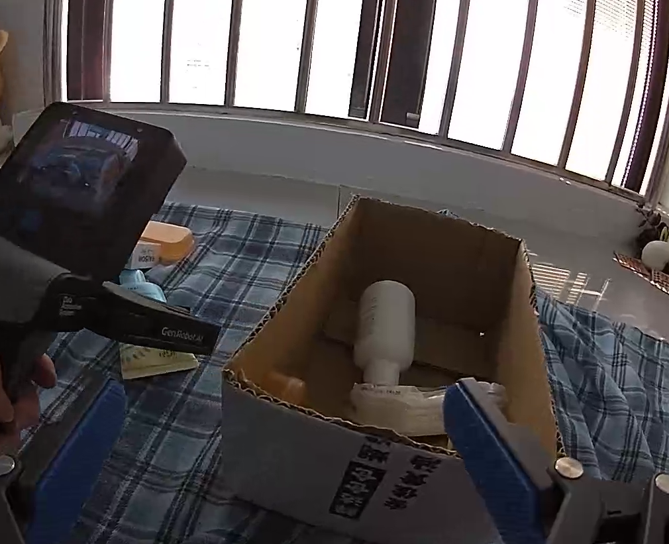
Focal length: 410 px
1. Find a cardboard box and give the pixel.
x=336, y=460
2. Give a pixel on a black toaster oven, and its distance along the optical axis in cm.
This photo doesn't show any black toaster oven.
3. I want to know how far the point at x=263, y=99 is from the camera. I need it in cm. Tell me briefly.
Around 61.7 cm.
